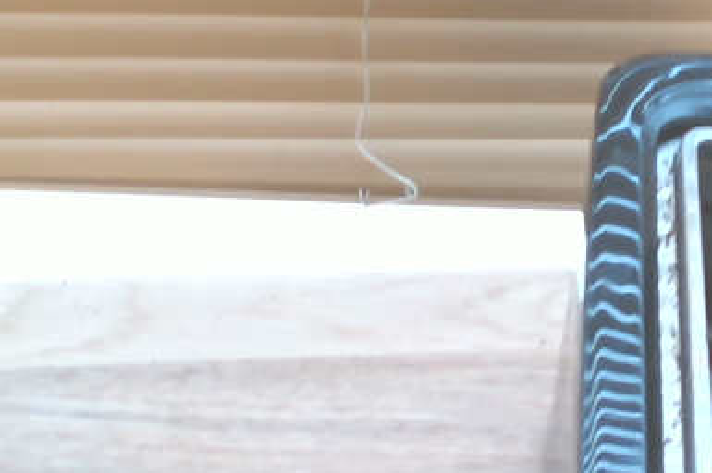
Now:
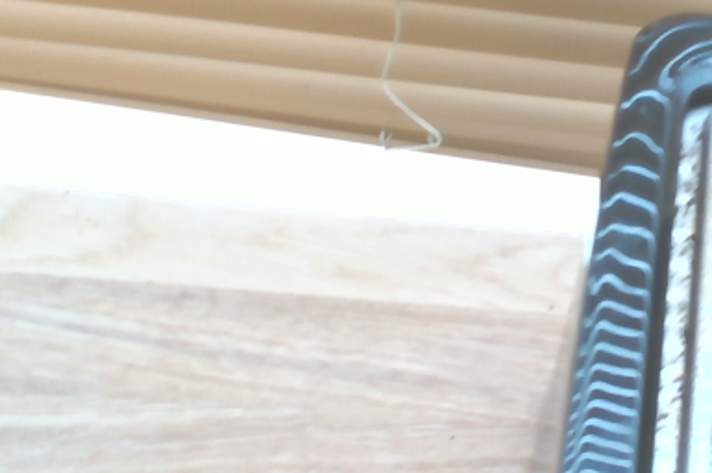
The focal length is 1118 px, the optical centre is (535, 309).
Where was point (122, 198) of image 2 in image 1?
[118, 284]
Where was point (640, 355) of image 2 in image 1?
[640, 380]
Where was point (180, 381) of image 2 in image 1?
[193, 456]
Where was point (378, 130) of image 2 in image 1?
[356, 188]
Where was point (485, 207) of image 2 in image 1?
[469, 252]
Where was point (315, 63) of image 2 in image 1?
[289, 132]
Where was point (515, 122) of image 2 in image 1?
[488, 167]
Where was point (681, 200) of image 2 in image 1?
[661, 231]
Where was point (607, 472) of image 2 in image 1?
out of view
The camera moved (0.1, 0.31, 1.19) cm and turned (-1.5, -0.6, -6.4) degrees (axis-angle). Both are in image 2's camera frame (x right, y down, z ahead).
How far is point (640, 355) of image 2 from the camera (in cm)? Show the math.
Same point in image 1: (640, 380)
Lens distortion: small
With the camera's turn undone = (640, 380) rotated by (1.5, 0.6, 6.4) degrees = (645, 363)
Disparity in y = 363 - 355 = 8 px, too small to triangulate
Estimated depth: about 20.5 cm
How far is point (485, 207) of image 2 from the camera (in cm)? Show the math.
Same point in image 1: (469, 252)
Lens distortion: small
With the camera's turn undone = (469, 252) rotated by (1.5, 0.6, 6.4) degrees = (489, 216)
Disparity in y = 216 - 207 = 9 px, too small to triangulate
Estimated depth: about 44.0 cm
